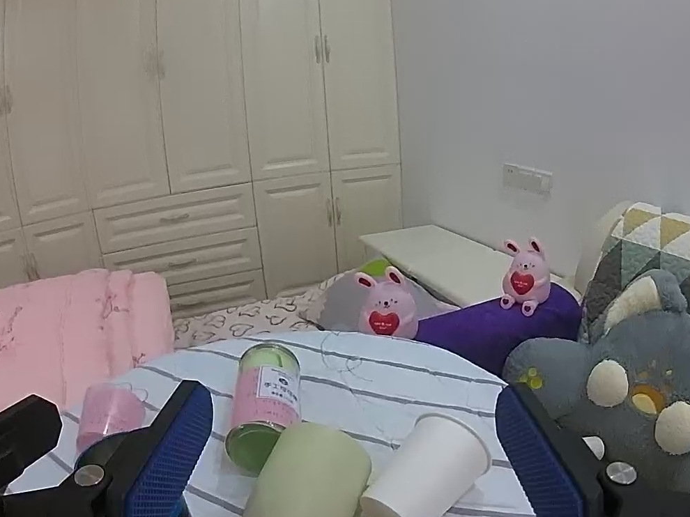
The small pink cup at (110, 415) from the grey plush cushion at (665, 398), distance?
a. 81.7cm
b. 41.8cm
a
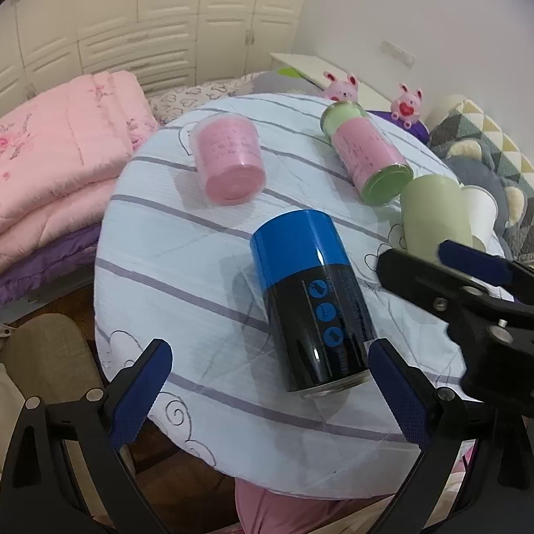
The blue-and-black cylindrical cup at (311, 304) from the striped round desk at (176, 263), distance?
a. 7.3cm
b. 2.8cm
c. 11.6cm
d. 4.5cm
c
